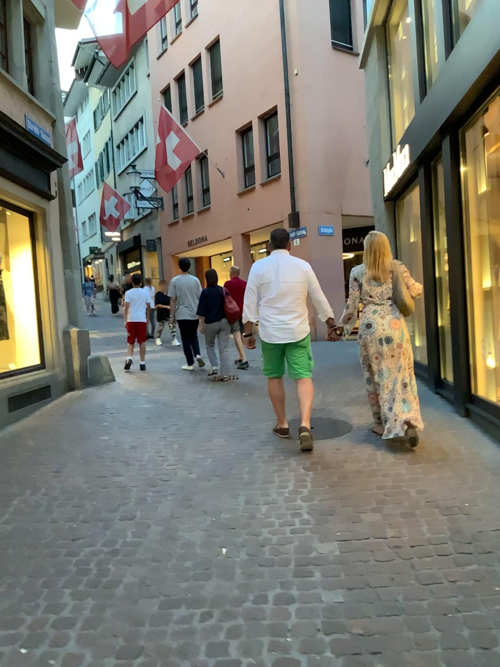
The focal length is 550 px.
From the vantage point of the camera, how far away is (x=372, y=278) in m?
4.40

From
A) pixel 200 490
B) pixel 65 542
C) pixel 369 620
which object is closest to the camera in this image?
pixel 369 620

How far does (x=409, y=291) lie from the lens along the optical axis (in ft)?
14.1

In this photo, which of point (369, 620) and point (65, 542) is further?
point (65, 542)

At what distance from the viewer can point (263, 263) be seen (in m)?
4.57

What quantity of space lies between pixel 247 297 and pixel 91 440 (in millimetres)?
1898

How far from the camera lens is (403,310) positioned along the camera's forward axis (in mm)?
4328

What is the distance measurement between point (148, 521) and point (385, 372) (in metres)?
2.11

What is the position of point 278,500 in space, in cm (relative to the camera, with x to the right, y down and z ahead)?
(18, 107, 342)

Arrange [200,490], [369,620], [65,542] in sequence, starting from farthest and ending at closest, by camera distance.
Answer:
[200,490] > [65,542] > [369,620]

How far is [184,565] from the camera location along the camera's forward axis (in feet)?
8.89

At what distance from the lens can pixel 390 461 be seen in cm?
396

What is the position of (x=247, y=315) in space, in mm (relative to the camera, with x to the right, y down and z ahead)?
(-12, -91, 4621)

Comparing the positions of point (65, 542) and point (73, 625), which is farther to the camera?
point (65, 542)

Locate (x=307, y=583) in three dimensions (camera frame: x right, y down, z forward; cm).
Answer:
(26, 115, 248)

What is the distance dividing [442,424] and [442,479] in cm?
117

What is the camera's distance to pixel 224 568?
8.74ft

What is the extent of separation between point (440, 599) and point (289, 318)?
8.24ft

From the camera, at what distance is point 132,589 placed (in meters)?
2.53

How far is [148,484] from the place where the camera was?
382cm

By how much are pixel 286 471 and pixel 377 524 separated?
102 centimetres

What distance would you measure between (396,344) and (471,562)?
6.56 feet
